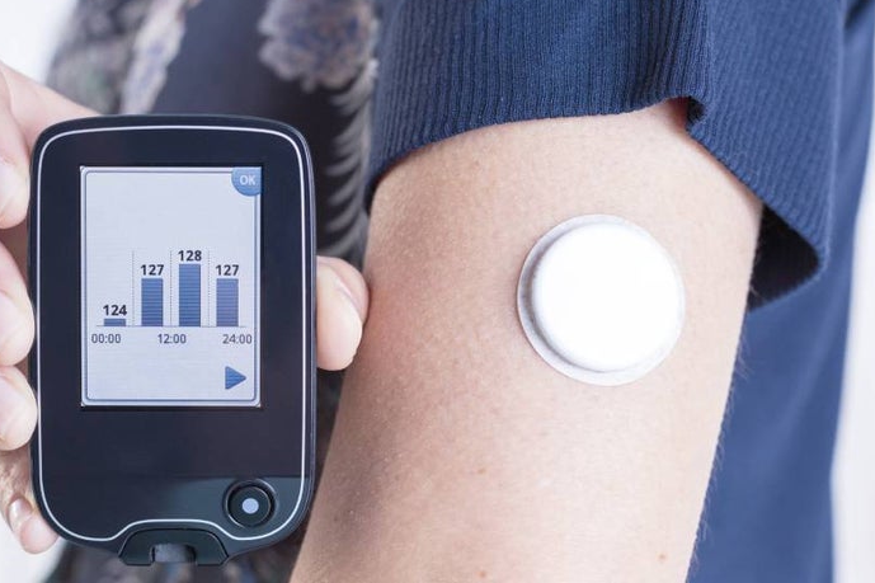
[request] Report the depth value at the device screen seen at [170, 286]. In metres, please.
[reply] 0.330
[request] Camera-to-handheld reader device seen at [173, 333] range in metres?
[reply] 0.333
[request] What distance separates the white sensor patch seen at [601, 300] from the camera in metres?
[reply] 0.311
[request] how far away is the spot at [565, 258] from the camera in this shot
In metres, please.
[reply] 0.303
[request] What's the camera depth reading for the spot at [647, 173] in metres?
[reply] 0.307
[request] The spot at [610, 313] is less than 0.73 m from camera, true? (Y/N)
[reply] Y
[request] What's the camera's distance to the spot at [147, 446] in metres?
[reply] 0.333
